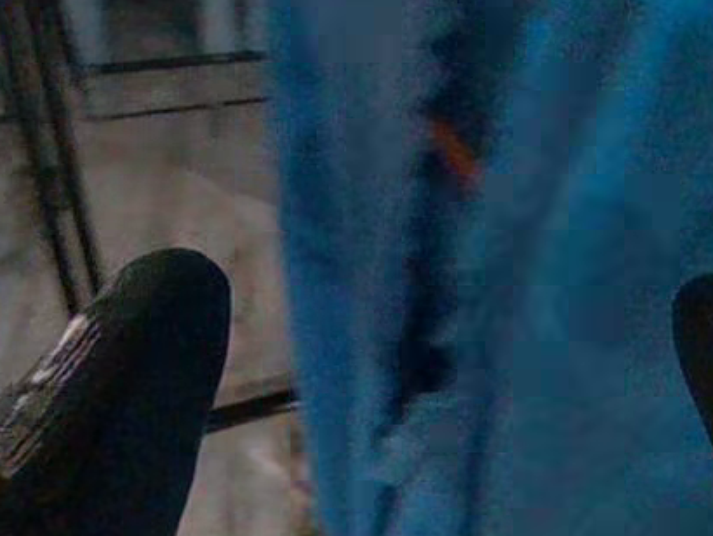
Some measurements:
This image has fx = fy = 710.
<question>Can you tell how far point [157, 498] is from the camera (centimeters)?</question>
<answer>7.7 cm.</answer>
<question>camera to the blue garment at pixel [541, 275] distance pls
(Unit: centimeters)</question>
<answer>12.5 cm.</answer>
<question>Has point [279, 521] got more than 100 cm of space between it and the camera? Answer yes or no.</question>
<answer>No.</answer>
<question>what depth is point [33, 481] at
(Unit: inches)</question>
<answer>2.4 in.</answer>
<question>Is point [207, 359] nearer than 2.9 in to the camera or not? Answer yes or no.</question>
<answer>No.</answer>
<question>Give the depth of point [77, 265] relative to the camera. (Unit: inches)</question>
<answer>27.5 in.</answer>
